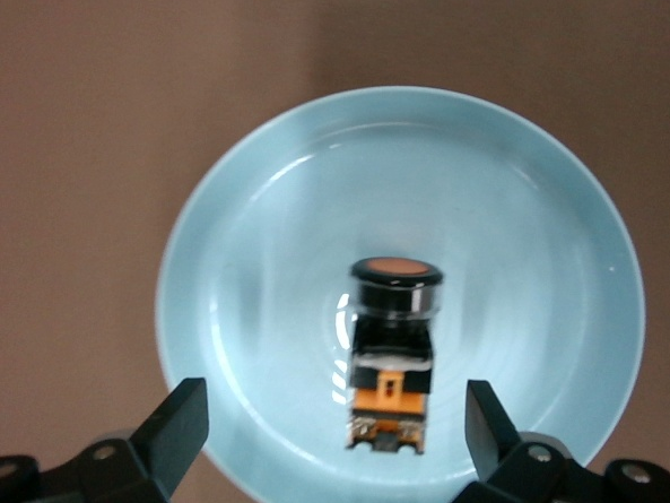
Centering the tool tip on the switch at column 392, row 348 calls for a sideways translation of 0.020 m to the right.
